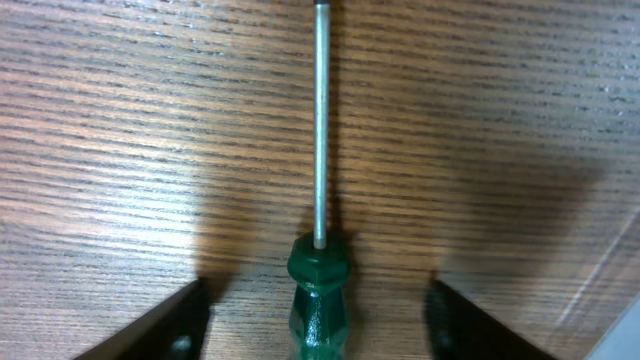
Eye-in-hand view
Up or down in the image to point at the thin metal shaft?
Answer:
up
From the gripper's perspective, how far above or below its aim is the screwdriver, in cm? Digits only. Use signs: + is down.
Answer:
-2
